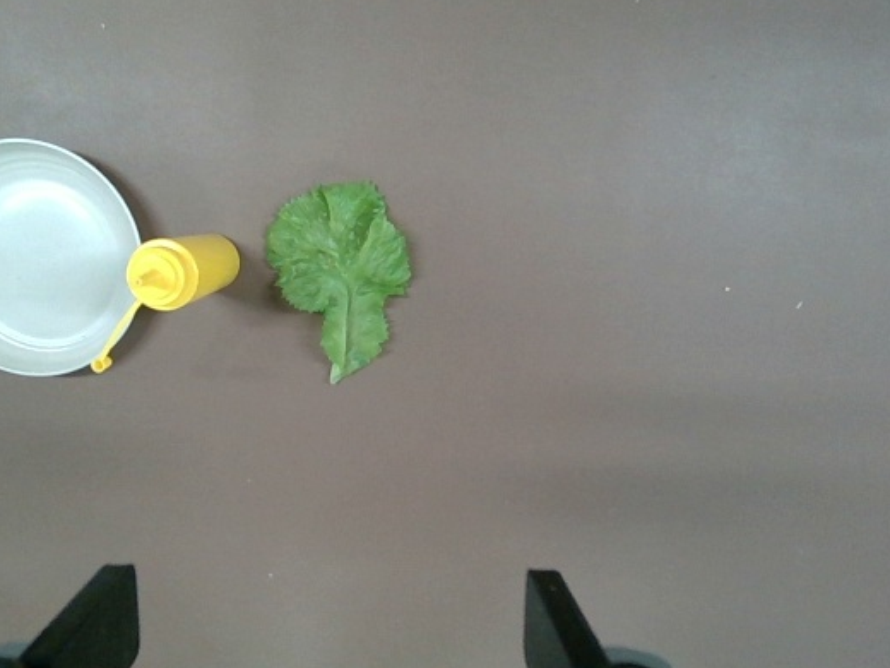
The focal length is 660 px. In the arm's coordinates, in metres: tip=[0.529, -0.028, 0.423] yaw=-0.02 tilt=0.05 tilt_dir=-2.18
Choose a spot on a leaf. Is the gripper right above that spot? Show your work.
Leaf: at (336, 254)
Going straight down, the gripper lands at: (378, 336)
Error right in the image ≈ -0.034 m
Error up in the image ≈ 0.070 m
Image right, in the arm's axes = (cos(yaw), sin(yaw)) = (cos(-0.02), sin(-0.02)) = (1.000, -0.020)
Image up, in the arm's axes = (-sin(yaw), cos(yaw)) = (0.020, 1.000)
Move = error right · image right + error up · image up = -0.034 · (1.000, -0.020) + 0.070 · (0.020, 1.000) = (-0.033, 0.071) m
Goal = tip + move = (0.529, -0.028) + (-0.033, 0.071) = (0.496, 0.043) m
Length of the move = √((-0.033)² + 0.071²) = 0.078 m
Lined up (within 0.02 m)? 0.078 ≥ 0.02, so no
